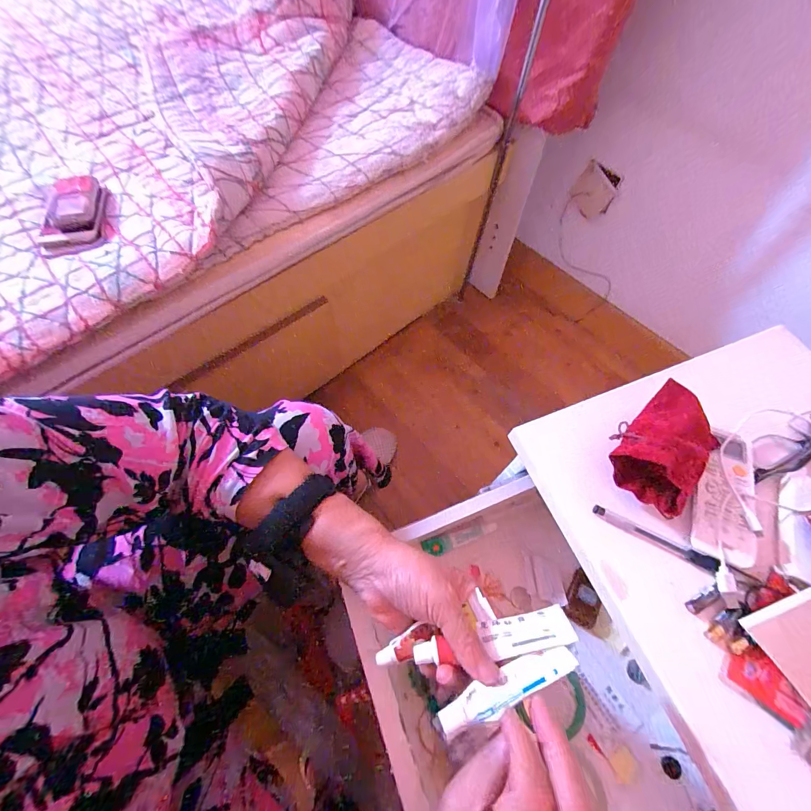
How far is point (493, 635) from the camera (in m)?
0.25
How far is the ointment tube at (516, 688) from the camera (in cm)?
23.4
